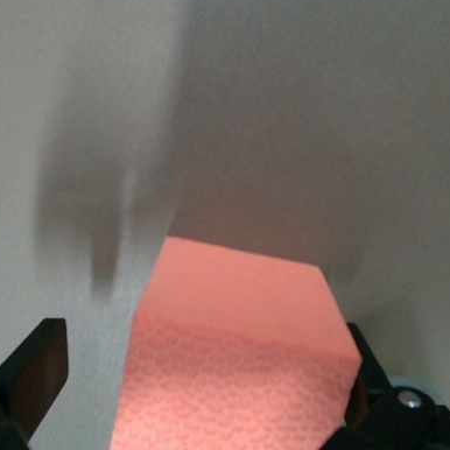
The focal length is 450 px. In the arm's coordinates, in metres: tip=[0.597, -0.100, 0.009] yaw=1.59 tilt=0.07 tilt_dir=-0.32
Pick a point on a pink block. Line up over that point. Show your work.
Pink block: at (244, 356)
Where the gripper would land: (200, 345)
Gap right in the image ≈ 0.016 m
Gap up in the image ≈ 0.023 m, after correcting for the viewing angle (in raw pixels, the point is below the landing spot)
Image right, in the arm's axes = (cos(yaw), sin(yaw)) = (cos(1.59), sin(1.59)) = (-0.019, 1.000)
Image up, in the arm's axes = (-sin(yaw), cos(yaw)) = (-1.000, -0.019)
Move = gap right × image right + gap up × image up = 0.016 × (-0.019, 1.000) + 0.023 × (-1.000, -0.019) = (-0.023, 0.016) m
New position = tip + move = (0.597, -0.100) + (-0.023, 0.016) = (0.574, -0.084) m
Distance to move = √((-0.023)² + 0.016²) = 0.028 m
Lined up before moving (within 0.02 m)? 0.028 ≥ 0.02, so no
